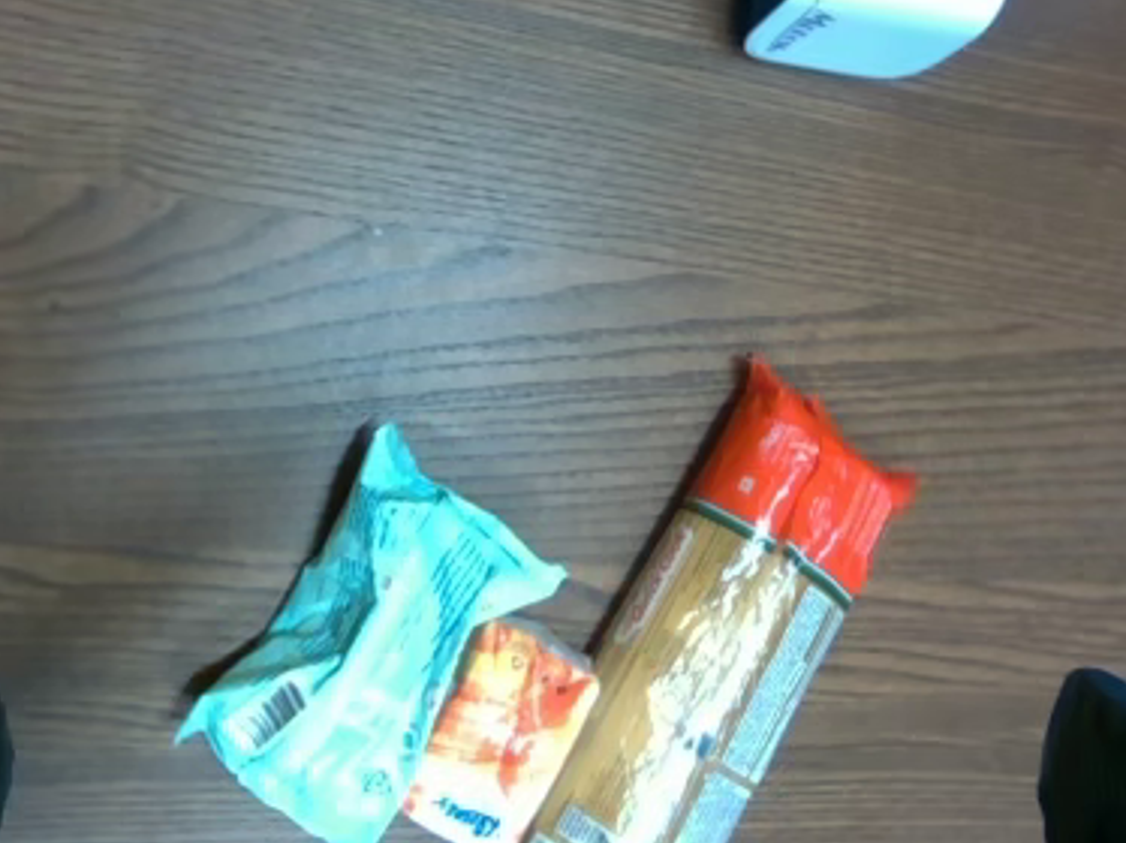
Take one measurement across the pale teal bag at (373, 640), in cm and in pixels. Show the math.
True span ≈ 12.1 cm
Edge pixels: (262, 798), (471, 503)
Span in the image = √((471 - 262)² + (798 - 503)²) = 362 px
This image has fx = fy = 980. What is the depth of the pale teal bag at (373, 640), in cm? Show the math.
Depth = focal length × true span / span in the image = 980 × 12.1 / 362 = 32.8 cm
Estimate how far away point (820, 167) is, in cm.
41.6
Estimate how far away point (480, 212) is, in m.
0.370
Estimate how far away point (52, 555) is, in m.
0.325
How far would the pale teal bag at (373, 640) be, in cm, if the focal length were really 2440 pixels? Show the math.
Depth = focal length × true span / span in the image = 2440 × 12.1 / 362 = 81.6 cm
